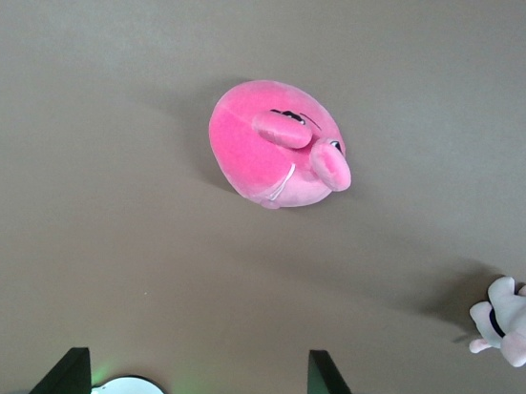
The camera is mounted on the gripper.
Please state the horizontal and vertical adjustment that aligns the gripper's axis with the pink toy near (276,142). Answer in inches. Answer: You'd move 2.6 in right and 5.4 in up.
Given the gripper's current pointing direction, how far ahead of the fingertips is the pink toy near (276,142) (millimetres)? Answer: Still 235 mm.
